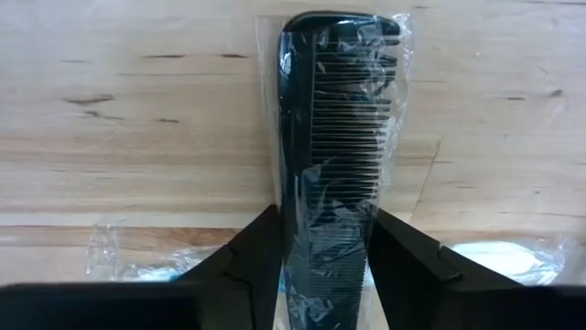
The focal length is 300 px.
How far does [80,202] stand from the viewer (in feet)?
0.331

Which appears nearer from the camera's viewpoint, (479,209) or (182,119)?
(182,119)

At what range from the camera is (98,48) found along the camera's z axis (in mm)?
71

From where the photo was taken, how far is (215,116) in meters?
0.083

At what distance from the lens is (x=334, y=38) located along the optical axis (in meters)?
0.067

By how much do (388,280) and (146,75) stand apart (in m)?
0.082

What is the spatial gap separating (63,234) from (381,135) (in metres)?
0.120

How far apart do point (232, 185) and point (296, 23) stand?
0.177ft

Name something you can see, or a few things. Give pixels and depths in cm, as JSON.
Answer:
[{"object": "black comb", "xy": [330, 137], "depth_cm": 7.7}, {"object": "wrapped toothbrush", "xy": [499, 259], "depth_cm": 12.1}]

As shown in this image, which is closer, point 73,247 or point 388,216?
point 388,216

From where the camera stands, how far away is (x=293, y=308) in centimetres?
10.3

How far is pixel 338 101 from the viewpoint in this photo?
7.3 cm

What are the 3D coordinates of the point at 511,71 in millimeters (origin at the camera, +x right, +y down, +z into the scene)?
(56, -25, 76)

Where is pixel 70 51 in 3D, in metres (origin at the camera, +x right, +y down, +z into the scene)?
(-0.055, -0.028, 0.071)

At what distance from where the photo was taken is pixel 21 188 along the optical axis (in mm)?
97

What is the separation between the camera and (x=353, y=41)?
67 mm

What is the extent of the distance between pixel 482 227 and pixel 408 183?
0.041m
